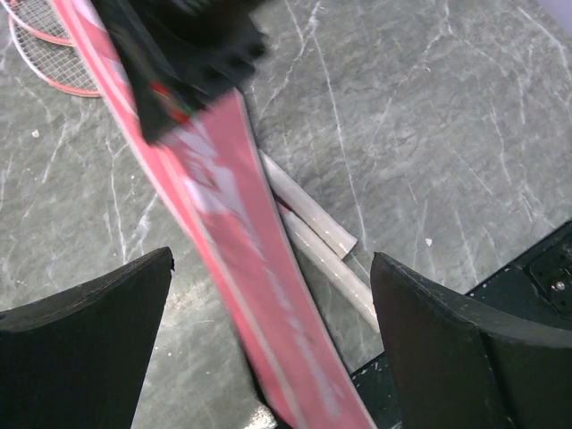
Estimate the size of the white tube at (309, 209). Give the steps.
Physical size ≈ 14.5 cm
Edges: (262, 162), (350, 250)
Size in pixels = √((350 − 262)² + (250 − 162)²) = 124 px
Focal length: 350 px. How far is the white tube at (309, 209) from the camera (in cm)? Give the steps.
Depth = focal length × physical size / size in pixels = 350 × 14.5 / 124 = 40.9 cm
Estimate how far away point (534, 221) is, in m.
0.449
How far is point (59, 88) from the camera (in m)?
0.444
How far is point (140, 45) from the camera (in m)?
0.149
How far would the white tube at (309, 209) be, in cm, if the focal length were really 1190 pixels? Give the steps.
Depth = focal length × physical size / size in pixels = 1190 × 14.5 / 124 = 139.2 cm
